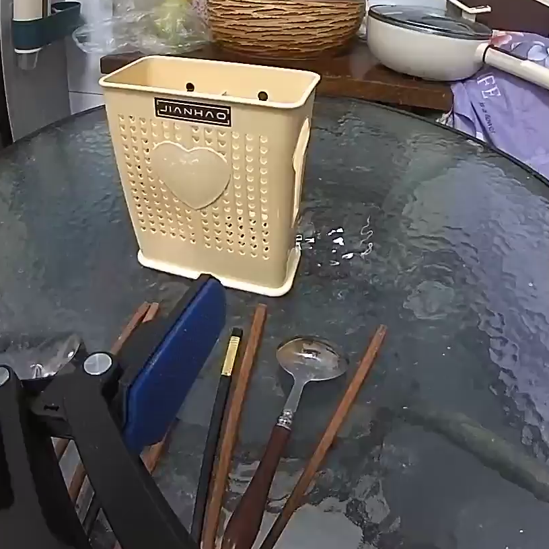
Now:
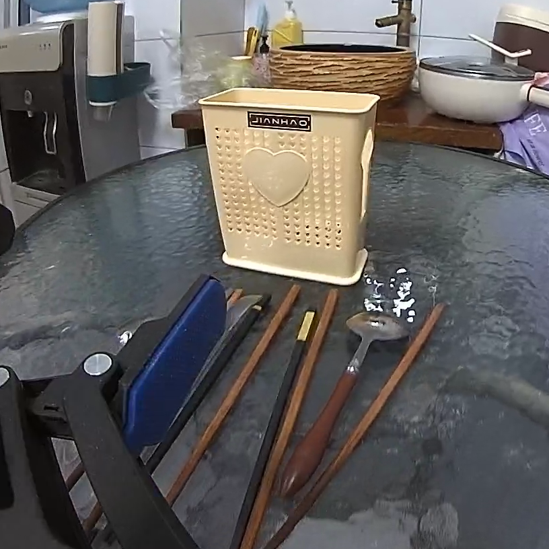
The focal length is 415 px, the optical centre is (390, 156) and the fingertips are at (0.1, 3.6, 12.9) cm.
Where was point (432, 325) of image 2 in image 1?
[373, 357]
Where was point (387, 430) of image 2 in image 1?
[328, 487]
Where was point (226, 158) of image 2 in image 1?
[133, 151]
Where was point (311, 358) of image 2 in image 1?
[238, 396]
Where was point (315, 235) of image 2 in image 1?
[238, 241]
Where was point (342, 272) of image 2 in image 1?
[270, 281]
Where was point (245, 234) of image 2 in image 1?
[160, 235]
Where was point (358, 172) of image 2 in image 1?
[289, 173]
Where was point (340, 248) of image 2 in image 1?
[267, 257]
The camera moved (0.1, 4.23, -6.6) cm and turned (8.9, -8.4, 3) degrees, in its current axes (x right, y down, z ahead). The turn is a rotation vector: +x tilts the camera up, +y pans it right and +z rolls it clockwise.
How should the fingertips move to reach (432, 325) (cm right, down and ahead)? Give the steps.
Match in image 1: (373, 357)
Lens distortion: large, but it has little effect on this depth
With the camera's turn undone = (373, 357) rotated by (-8.9, 8.4, -3) degrees = (449, 445)
Disparity in y = 445 − 325 = 120 px
Pixels from centre = 445 − 156 = 289 px
Depth = (focal length × move down − pixels from centre × move ahead) ÷ disparity = (415 × 4.23 − 289 × (-6.6)) ÷ 120 = (1755.45 − (-1907.4)) ÷ 120 = 3662.85 ÷ 120 = 30.5 cm
Right of the camera ≈ 3.3 cm
Down from the camera ≈ 13.4 cm
From the fingertips = (right, down, depth) − fingertips = (3.3, 13.4, 30.5) − (0.1, 3.6, 12.9) = (3.2, 9.8, 17.6) cm
Between the fingers? no
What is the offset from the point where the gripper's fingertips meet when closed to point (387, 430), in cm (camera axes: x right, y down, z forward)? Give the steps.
Match in image 1: (328, 487)
Lens distortion: too large to triangulate
Estimated depth ≈ 21.0 cm
Right of the camera ≈ -0.2 cm
Down from the camera ≈ 16.5 cm
From the fingertips = (right, down, depth) − fingertips = (-0.2, 16.5, 21.0) − (0.1, 3.6, 12.9) = (-0.3, 12.9, 8.1) cm
Between the fingers? no
